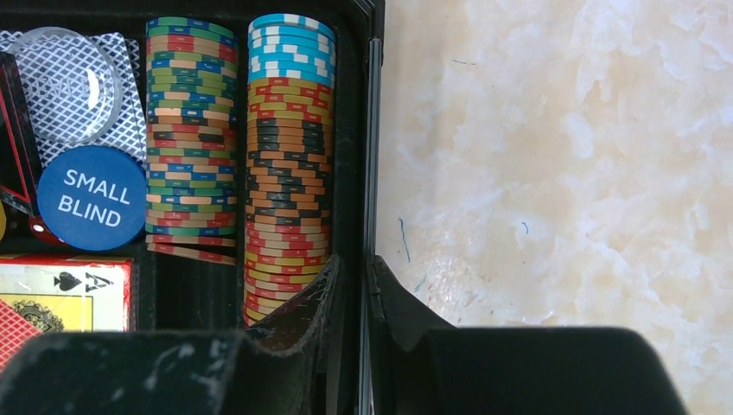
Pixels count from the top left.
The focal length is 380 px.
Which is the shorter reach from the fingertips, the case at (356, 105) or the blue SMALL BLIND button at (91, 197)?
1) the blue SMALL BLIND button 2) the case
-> 2
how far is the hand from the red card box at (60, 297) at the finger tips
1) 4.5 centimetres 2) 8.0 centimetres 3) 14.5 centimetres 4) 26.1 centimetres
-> 3
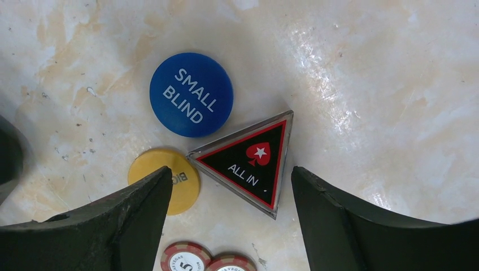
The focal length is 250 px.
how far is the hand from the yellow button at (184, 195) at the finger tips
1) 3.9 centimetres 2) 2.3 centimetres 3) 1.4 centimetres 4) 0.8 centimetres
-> 1
